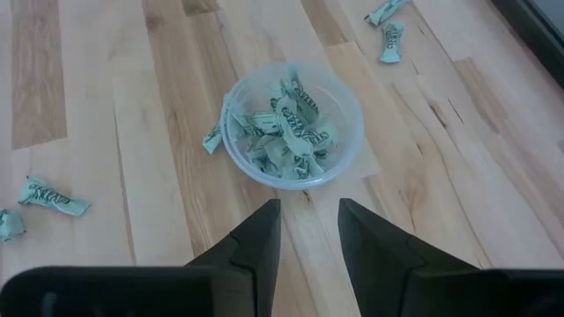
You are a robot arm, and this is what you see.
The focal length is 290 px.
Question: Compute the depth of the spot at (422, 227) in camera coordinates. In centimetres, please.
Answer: Around 24.2cm.

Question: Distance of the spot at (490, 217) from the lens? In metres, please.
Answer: Around 0.247m.

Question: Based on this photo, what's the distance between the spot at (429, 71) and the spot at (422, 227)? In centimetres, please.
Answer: Around 16.8cm.

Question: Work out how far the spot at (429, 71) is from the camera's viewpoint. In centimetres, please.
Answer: Around 30.3cm.

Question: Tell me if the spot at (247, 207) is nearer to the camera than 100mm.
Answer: No.

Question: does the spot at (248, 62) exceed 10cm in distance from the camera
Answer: Yes.

